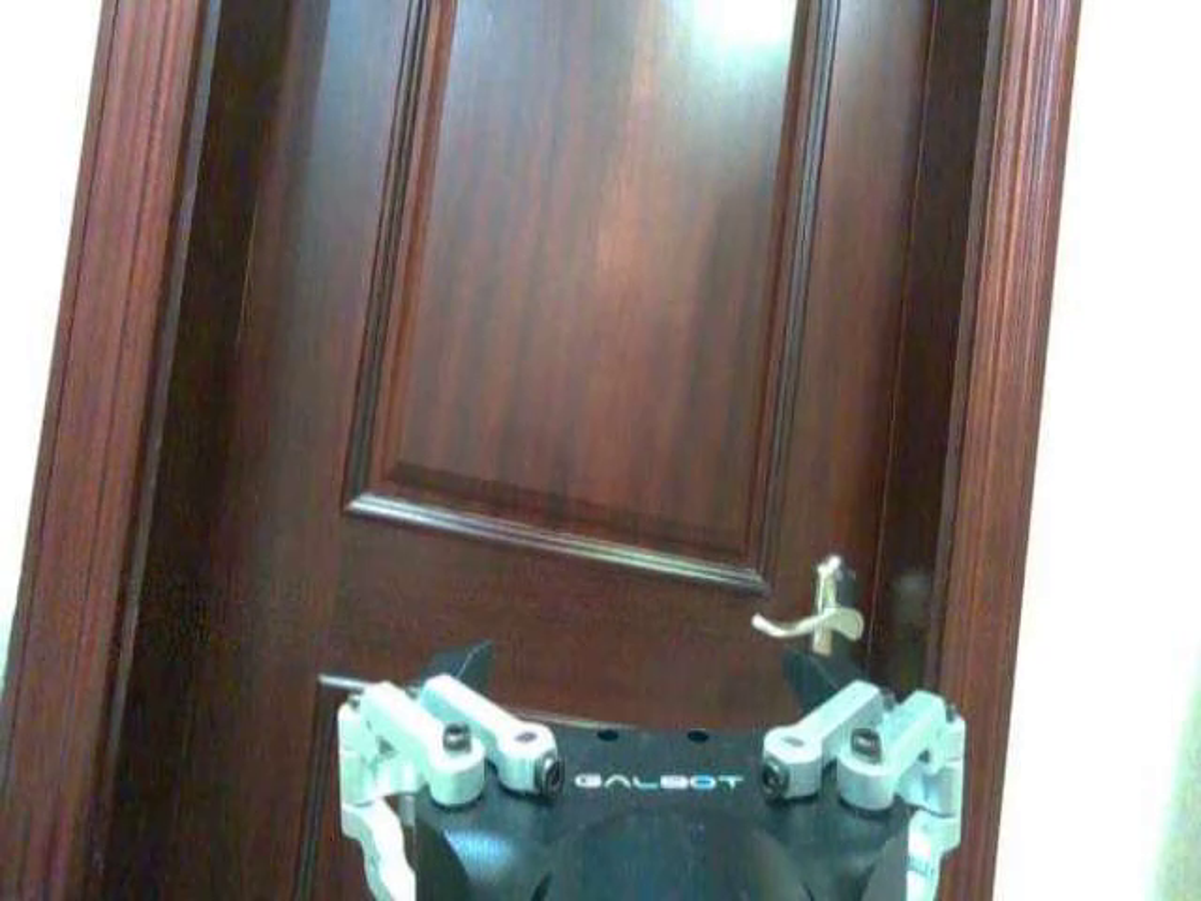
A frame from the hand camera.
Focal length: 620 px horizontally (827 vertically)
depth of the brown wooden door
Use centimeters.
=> 62.4 cm
